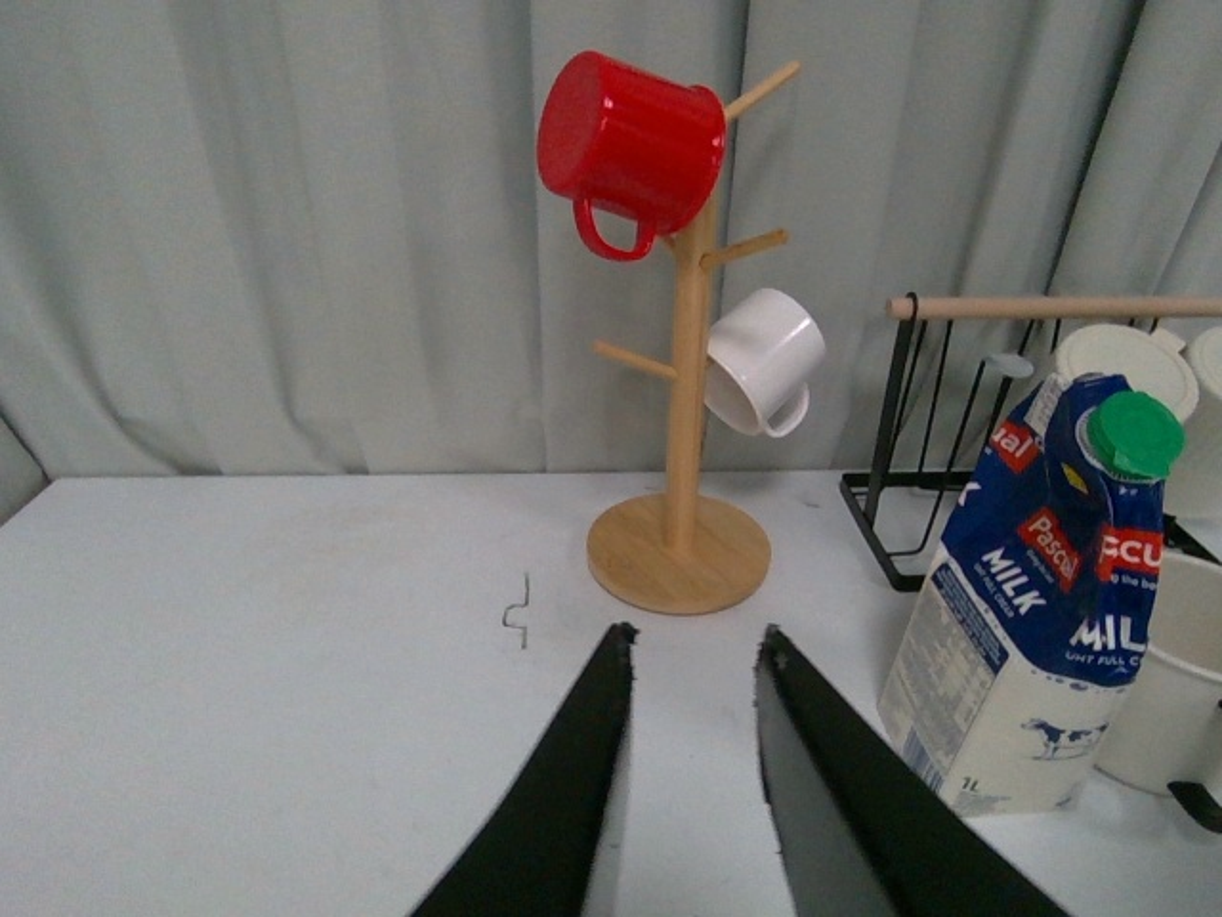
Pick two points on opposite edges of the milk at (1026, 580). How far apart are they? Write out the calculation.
Physical size ≈ 9.4 cm
Endpoints: (938, 547), (1149, 627)
Apparent size = √((1149 − 938)² + (627 − 547)²) = 226 px
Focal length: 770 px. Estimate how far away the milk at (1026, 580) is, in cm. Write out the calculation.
Distance = focal length × physical size ÷ apparent size = 770 × 9.4 ÷ 226 = 32.0 cm
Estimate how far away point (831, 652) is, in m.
0.451
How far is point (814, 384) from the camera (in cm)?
56.4
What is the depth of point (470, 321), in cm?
52.5
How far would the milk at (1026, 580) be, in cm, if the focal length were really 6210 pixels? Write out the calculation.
Distance = focal length × physical size ÷ apparent size = 6210 × 9.4 ÷ 226 = 258.3 cm
